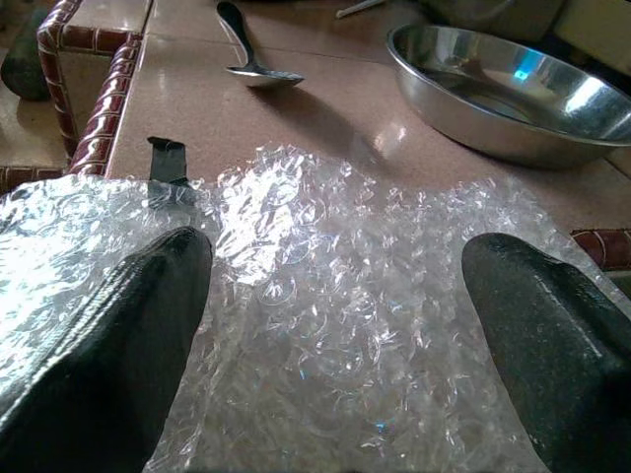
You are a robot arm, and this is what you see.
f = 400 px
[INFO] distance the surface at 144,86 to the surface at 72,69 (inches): 3.0
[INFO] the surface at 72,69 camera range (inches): 9.9
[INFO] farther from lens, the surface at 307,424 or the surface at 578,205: surface at 578,205
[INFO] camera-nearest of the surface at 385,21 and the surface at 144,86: surface at 144,86
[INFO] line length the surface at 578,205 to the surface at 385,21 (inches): 10.8
